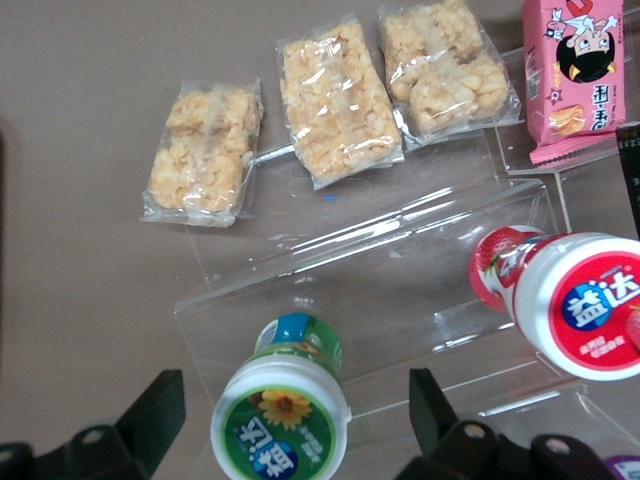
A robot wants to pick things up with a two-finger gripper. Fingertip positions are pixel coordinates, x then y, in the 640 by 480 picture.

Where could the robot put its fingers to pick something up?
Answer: [[156, 142], [270, 157]]

